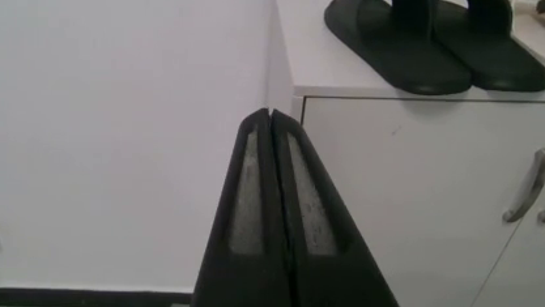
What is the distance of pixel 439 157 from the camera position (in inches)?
14.82

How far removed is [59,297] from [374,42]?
0.818 meters

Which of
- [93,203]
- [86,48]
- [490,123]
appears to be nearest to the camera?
[490,123]

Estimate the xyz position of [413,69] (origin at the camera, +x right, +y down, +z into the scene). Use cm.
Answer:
(10.6, -6.4, 33.5)

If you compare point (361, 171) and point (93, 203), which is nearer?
point (361, 171)

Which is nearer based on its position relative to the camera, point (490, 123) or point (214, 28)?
point (490, 123)

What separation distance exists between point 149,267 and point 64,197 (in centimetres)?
22.4

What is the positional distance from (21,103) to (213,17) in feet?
1.033

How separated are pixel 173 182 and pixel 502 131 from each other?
495 millimetres

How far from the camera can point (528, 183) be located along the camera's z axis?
398 mm

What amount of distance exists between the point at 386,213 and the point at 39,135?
0.522 meters

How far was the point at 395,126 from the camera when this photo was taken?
0.351 meters

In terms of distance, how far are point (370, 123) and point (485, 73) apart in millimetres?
92

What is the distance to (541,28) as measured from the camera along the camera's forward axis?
43.0 cm

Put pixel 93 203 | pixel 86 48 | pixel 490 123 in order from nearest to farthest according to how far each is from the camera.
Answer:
pixel 490 123
pixel 86 48
pixel 93 203

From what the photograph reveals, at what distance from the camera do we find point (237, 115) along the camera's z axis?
0.636 meters

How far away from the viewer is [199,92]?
0.610m

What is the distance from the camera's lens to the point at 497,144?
1.227 feet

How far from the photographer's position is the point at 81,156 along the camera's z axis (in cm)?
65.8

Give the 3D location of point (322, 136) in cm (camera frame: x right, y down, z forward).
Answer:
(3.8, -1.4, 34.8)

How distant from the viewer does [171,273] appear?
0.844 m

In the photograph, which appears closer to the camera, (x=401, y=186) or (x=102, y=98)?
(x=401, y=186)

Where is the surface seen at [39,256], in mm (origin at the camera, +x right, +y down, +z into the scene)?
(-454, 202, 790)
